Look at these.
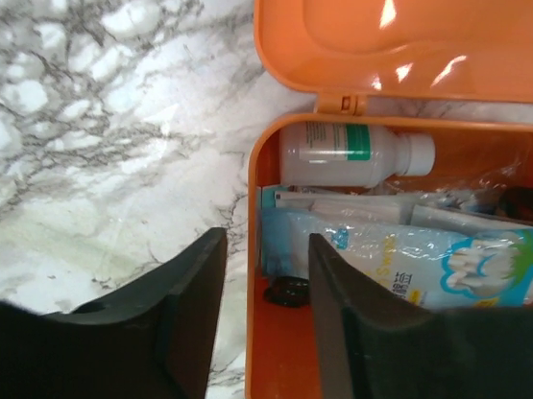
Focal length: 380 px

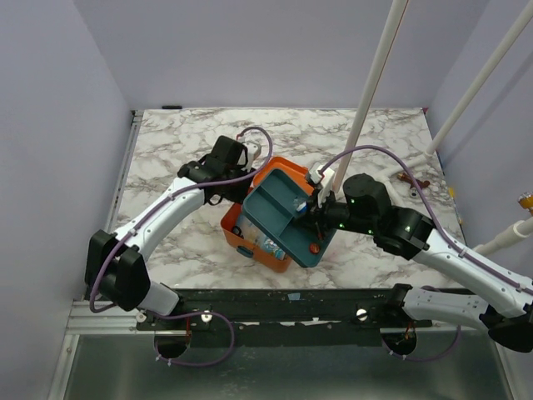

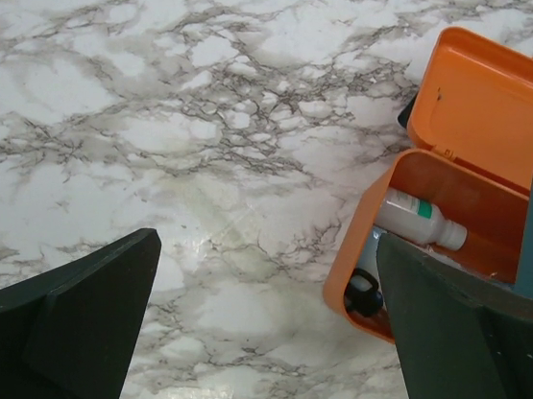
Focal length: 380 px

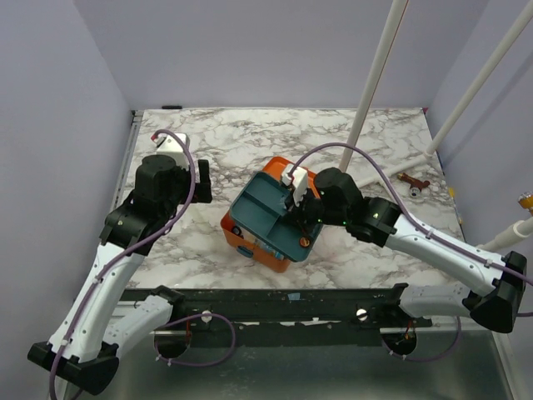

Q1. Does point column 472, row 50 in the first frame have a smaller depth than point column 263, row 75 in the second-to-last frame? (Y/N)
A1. Y

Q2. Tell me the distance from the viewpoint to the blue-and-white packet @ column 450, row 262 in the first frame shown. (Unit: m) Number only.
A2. 0.231

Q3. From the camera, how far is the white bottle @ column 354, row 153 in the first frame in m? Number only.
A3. 0.234

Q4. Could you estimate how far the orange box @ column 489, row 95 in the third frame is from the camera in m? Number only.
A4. 0.374

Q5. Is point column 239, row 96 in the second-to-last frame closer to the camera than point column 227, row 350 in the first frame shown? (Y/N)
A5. N

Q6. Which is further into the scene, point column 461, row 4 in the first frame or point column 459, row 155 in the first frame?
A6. point column 459, row 155 in the first frame

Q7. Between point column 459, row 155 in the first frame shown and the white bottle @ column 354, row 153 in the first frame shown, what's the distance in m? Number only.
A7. 0.096

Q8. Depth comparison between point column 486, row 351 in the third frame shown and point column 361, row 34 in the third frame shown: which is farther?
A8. point column 361, row 34 in the third frame shown

